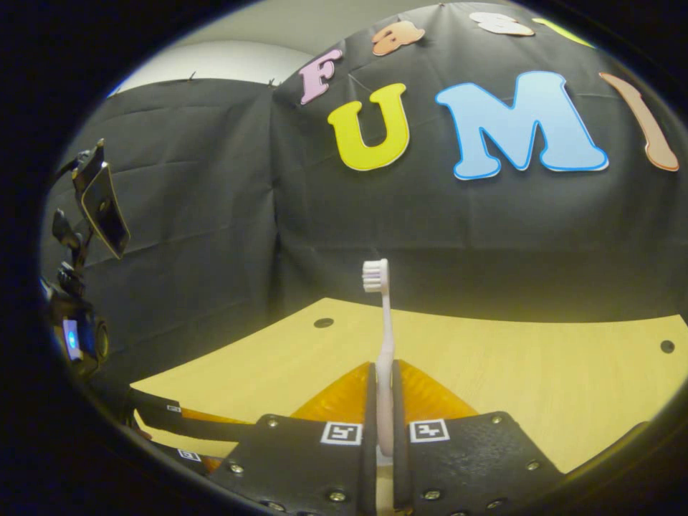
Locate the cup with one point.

no cup in this image

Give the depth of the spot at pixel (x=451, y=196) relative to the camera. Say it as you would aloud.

forty-eight centimetres

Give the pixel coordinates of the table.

(x=532, y=365)

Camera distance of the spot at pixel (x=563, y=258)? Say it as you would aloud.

thirty centimetres

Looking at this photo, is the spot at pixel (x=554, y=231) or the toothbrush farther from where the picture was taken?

the spot at pixel (x=554, y=231)

